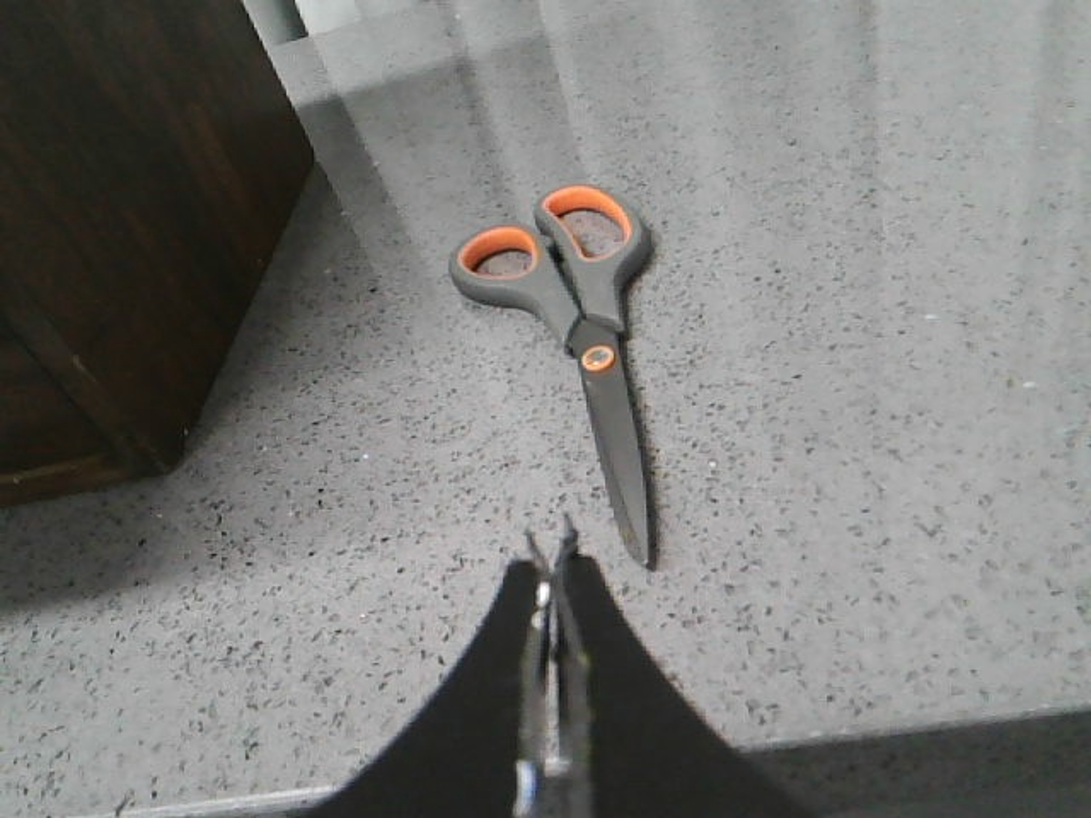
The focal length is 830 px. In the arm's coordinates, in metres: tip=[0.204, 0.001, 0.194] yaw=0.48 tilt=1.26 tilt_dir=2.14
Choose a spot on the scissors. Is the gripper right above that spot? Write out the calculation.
Scissors: pixel (580, 326)
Going straight down, the gripper lands: below the picture
Gap right in the picture ≈ -0.007 m
Gap up in the picture ≈ 0.171 m
Picture right, in the arm's axes = (cos(yaw), sin(yaw)) = (cos(0.48), sin(0.48)) = (0.887, 0.462)
Picture up, in the arm's axes = (-sin(yaw), cos(yaw)) = (-0.462, 0.887)
Move = gap right · picture right + gap up · picture up = -0.007 · (0.887, 0.462) + 0.171 · (-0.462, 0.887) = (-0.085, 0.148) m
New position = tip + move = (0.204, 0.001) + (-0.085, 0.148) = (0.119, 0.149) m
Distance to move = √((-0.085)² + 0.148²) = 0.171 m
Lined up (within 0.02 m)? 0.171 ≥ 0.02, so no
